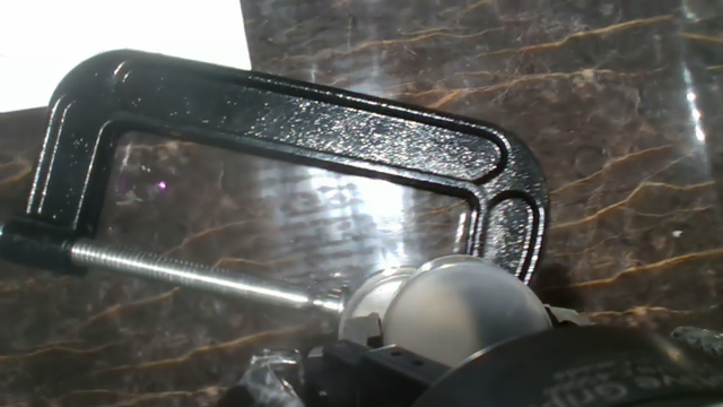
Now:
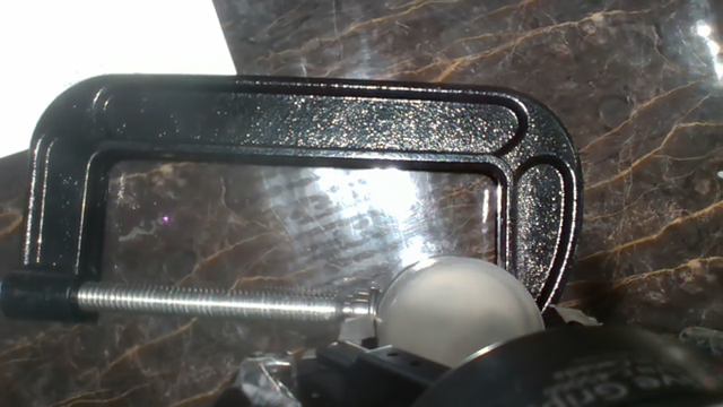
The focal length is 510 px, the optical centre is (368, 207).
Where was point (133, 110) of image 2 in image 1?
[151, 87]
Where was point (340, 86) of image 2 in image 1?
[344, 97]
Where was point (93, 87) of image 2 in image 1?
[116, 59]
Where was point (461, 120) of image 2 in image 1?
[449, 146]
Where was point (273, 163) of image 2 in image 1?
[272, 156]
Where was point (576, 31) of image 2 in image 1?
[567, 82]
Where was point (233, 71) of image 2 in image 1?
[248, 66]
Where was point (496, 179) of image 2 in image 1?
[472, 205]
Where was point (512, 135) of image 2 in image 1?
[492, 167]
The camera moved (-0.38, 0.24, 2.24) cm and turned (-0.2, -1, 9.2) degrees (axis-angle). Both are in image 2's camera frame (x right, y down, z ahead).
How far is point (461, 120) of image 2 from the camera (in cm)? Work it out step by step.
Same point in image 1: (449, 146)
Lens distortion: small
With the camera's turn undone = (449, 146) rotated by (0.2, 1, -9.2) degrees = (447, 131)
Disparity in x = 447 - 461 = -14 px
Pixels from centre = 447 - 368 = 79 px
Depth = (focal length * move right - pixels from centre * move ahead) / disparity = (510 * (-0.38) - 79 * 2.24) / (-14) = (-193.8 - 176.96) / (-14) = -370.76 / (-14) = 26.5 cm
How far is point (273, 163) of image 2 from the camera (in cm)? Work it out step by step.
Same point in image 1: (272, 156)
Lens distortion: small
With the camera's turn undone = (272, 156) rotated by (0.2, 1, -9.2) degrees = (274, 170)
Disparity in y = 170 - 163 = 7 px, too small to triangulate
Estimated depth ≈ 28.2 cm
